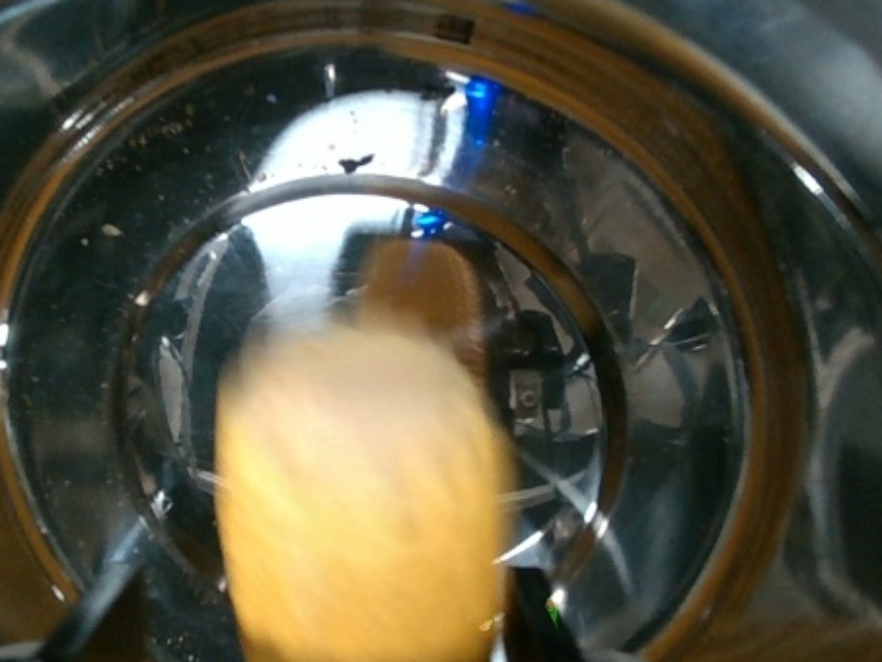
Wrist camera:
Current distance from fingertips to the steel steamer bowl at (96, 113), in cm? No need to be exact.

13 cm

